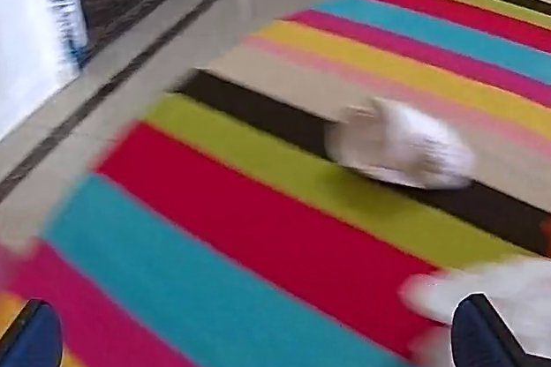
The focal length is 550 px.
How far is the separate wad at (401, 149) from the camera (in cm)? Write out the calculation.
True span ≈ 5.2 cm
Edges: (390, 183), (416, 107)
Span in the image = √((416 - 390)² + (183 - 107)²) = 80 px
Distance from the camera = focal length · true span / span in the image = 550 · 5.2 / 80 = 35.8 cm
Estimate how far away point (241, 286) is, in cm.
30.4
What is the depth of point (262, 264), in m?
0.317
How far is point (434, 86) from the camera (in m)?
0.462
